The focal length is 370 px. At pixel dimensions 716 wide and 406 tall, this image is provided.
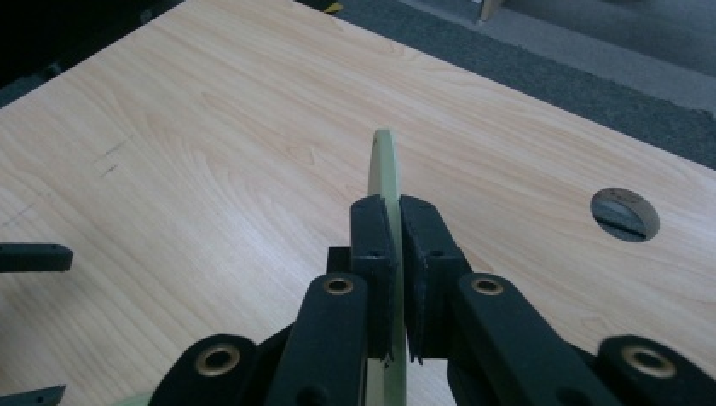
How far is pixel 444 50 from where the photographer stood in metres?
1.319

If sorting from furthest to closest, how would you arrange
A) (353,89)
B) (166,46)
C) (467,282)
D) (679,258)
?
(166,46) → (353,89) → (679,258) → (467,282)

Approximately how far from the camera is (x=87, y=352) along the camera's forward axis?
0.248 m

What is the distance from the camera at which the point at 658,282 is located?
259 millimetres

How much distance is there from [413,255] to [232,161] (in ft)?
0.926

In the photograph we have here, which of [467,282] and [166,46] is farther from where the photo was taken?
[166,46]

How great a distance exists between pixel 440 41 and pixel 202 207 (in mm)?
1271

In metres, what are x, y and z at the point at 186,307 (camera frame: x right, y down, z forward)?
(-0.122, 0.074, 0.262)

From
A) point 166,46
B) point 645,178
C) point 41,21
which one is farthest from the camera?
point 41,21

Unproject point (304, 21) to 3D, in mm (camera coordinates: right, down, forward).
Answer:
(-65, -218, 443)

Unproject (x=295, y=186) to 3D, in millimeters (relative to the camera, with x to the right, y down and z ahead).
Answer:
(-53, -14, 315)

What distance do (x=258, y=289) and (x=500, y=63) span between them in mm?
1270

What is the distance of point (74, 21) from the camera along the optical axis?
3.821 feet

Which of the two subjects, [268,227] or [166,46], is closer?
[268,227]

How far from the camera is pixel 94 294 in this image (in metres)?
0.270

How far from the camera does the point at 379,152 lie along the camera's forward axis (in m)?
0.139

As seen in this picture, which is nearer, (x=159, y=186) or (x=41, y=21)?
(x=159, y=186)

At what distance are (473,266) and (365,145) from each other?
141 mm

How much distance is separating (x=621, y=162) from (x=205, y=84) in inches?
15.86

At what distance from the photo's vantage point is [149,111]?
0.369 metres

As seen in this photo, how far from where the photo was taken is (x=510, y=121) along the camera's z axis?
0.345m

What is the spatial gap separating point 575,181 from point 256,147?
0.277 m

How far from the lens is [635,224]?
0.304 metres
